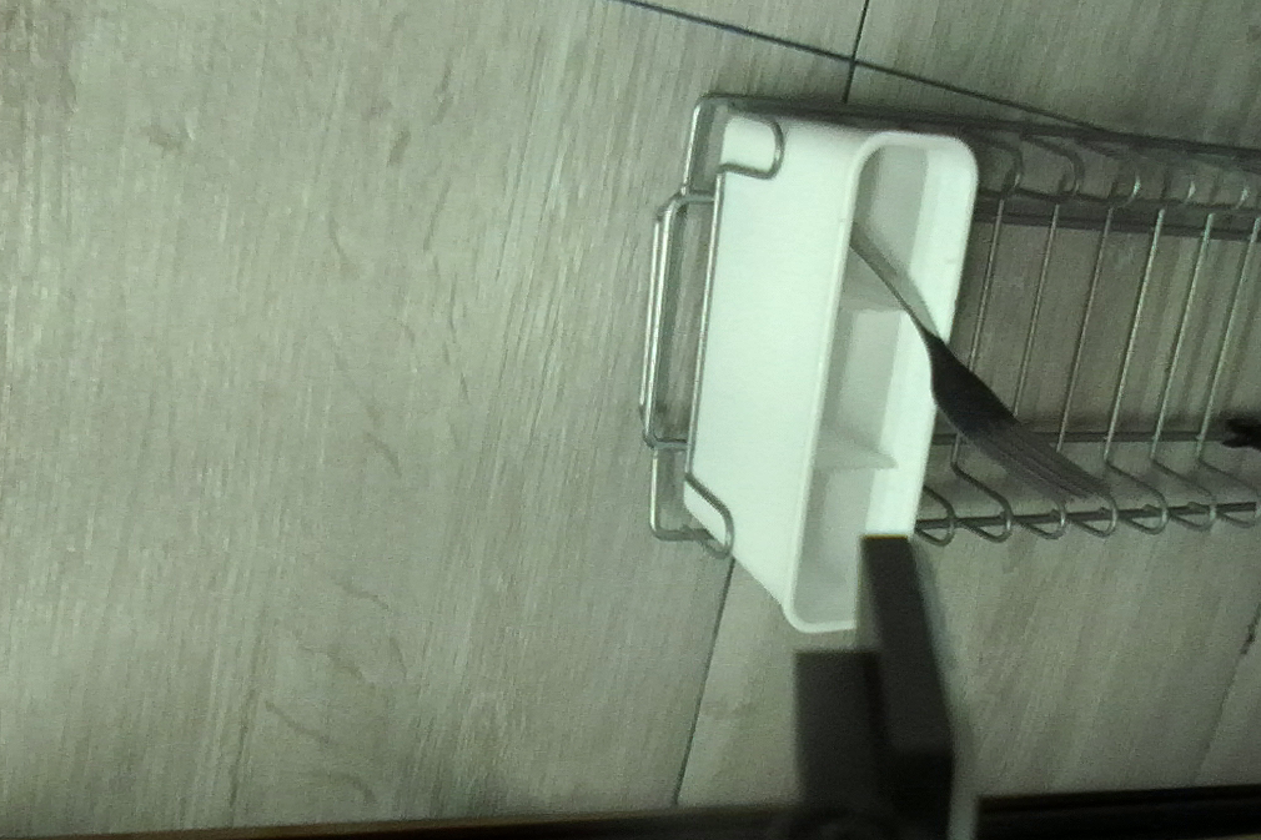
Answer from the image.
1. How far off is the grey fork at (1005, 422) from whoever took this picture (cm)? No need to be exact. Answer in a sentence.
The distance from the camera to the grey fork at (1005, 422) is 41 cm.
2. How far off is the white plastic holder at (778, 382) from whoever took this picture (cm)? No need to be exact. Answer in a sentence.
The distance from the camera to the white plastic holder at (778, 382) is 42 cm.
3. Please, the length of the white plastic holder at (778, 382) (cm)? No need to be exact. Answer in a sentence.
The longest visible dimension of the white plastic holder at (778, 382) is 15 cm.
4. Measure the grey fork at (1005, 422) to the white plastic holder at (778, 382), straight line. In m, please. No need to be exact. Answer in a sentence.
The distance of the grey fork at (1005, 422) from the white plastic holder at (778, 382) is about 0.07 m.
